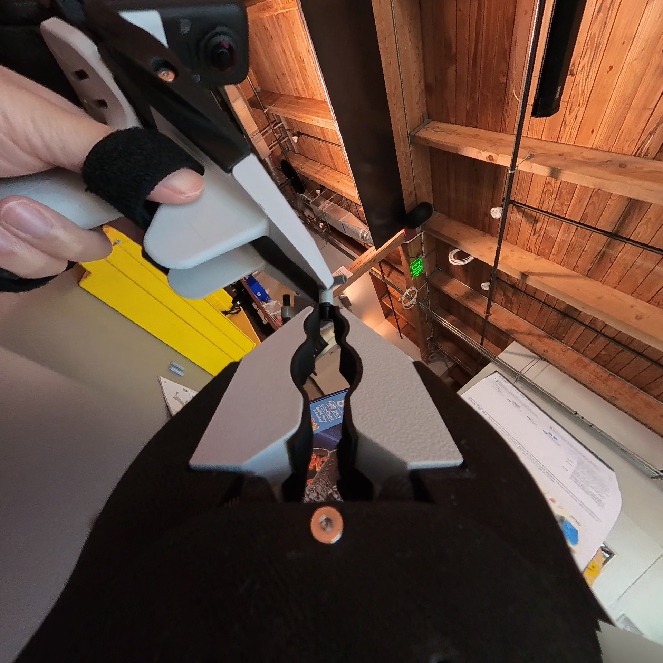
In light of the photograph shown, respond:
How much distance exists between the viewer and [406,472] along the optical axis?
0.206ft

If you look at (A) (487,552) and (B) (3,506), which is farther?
(B) (3,506)

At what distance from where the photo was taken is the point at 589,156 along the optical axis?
2114 millimetres

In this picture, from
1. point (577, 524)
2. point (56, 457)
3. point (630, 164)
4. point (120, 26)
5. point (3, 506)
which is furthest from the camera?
point (630, 164)

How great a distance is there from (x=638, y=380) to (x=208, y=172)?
188.56 inches

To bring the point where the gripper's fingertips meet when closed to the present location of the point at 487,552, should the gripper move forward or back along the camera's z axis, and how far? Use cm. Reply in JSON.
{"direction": "back", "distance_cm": 10.6}

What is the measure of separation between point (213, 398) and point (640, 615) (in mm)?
5214

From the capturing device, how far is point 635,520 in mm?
3191

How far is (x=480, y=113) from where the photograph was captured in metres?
2.627

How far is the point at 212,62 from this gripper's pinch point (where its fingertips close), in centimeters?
16.2

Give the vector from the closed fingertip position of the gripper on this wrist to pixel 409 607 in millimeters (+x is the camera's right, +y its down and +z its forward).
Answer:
(13, 54, -112)

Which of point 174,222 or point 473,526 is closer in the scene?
point 473,526

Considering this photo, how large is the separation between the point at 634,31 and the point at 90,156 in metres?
2.923

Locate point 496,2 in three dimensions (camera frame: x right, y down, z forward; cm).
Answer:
(118.8, -236.3, 200.0)

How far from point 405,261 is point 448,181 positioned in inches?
54.22

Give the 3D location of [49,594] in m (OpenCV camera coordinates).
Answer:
(-0.147, 0.137, 0.146)

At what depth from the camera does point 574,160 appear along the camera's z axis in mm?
2145

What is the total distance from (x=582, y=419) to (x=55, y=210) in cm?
486.9

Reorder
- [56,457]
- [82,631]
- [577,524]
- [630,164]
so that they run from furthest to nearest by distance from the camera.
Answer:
[630,164] > [577,524] > [56,457] > [82,631]

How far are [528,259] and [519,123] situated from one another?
1.641 m

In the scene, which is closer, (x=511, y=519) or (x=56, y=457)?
(x=511, y=519)

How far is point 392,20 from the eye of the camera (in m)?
2.380

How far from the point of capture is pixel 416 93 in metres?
2.881

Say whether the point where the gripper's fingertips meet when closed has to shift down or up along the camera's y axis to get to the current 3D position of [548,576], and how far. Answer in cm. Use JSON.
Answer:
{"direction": "down", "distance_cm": 5.5}

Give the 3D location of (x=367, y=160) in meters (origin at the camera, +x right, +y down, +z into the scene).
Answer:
(0.413, -1.935, 3.151)

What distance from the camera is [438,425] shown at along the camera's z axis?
7.3 centimetres

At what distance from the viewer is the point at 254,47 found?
459.0 centimetres
